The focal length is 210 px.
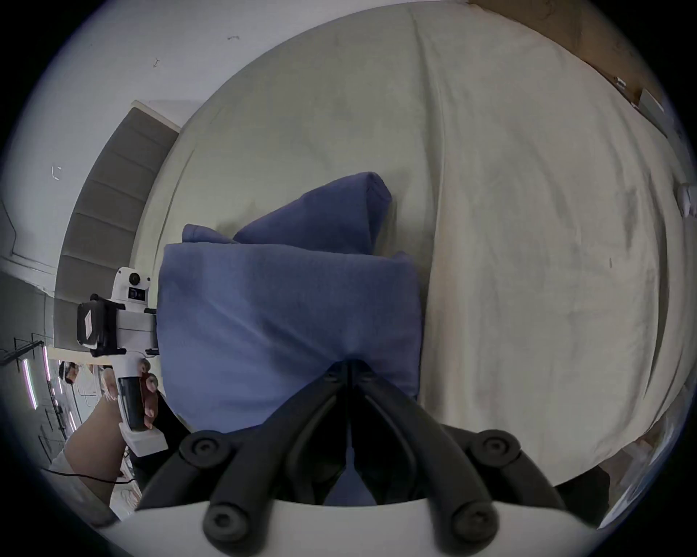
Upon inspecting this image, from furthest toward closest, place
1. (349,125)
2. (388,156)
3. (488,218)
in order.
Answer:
(349,125)
(388,156)
(488,218)

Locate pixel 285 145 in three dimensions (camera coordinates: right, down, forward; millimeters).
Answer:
(-63, -135, 175)

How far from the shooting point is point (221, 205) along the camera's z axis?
7.91 inches

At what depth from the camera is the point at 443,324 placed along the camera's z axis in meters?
0.105

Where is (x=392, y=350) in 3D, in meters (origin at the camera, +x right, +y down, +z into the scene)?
(0.023, 0.038, 0.103)

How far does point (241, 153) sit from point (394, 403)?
296mm

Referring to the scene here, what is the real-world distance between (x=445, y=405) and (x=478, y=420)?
0.077ft

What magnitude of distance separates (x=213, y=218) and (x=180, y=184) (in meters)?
0.248

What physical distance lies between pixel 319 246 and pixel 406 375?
0.095 m

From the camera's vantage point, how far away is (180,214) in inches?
10.35

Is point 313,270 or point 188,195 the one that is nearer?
point 313,270

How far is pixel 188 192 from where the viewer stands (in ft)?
0.878

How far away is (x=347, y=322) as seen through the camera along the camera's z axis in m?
0.107

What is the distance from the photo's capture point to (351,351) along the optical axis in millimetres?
105

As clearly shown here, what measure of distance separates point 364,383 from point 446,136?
0.162 metres

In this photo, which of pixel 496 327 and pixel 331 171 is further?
pixel 331 171

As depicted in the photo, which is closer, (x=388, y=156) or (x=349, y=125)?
(x=388, y=156)

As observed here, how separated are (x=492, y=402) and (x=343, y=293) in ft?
0.349

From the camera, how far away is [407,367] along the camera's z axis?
0.336 ft

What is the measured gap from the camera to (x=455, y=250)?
10.5cm

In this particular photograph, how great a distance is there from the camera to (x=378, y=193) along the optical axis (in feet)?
0.391

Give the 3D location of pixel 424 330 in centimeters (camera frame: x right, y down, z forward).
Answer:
(4.3, 2.9, 10.9)

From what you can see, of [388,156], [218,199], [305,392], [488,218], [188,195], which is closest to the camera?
[305,392]
